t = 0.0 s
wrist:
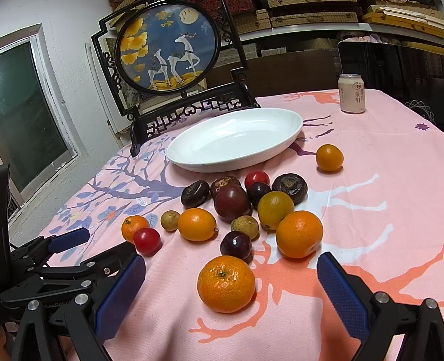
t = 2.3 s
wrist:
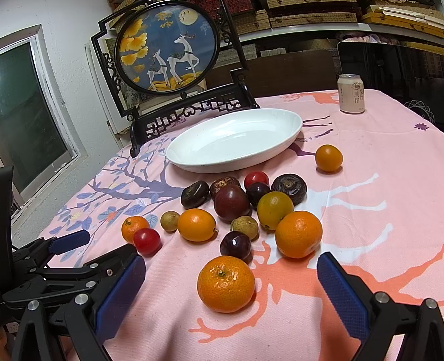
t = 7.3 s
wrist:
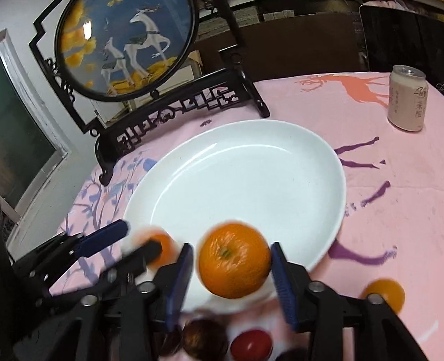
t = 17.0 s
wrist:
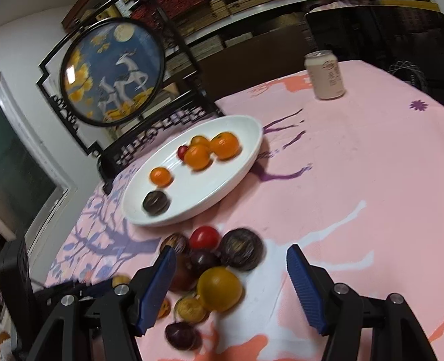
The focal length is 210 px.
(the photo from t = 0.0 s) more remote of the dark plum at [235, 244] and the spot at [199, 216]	spot at [199, 216]
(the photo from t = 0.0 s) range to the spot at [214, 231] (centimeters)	20.9
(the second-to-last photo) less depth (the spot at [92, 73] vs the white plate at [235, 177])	white plate at [235, 177]
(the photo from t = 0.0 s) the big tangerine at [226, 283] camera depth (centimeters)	13.0
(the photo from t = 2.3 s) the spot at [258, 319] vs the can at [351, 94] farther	can at [351, 94]
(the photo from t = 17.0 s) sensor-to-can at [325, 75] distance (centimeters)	30.2
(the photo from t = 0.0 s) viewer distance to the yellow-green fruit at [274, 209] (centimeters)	18.6
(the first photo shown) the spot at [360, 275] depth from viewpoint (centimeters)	12.4
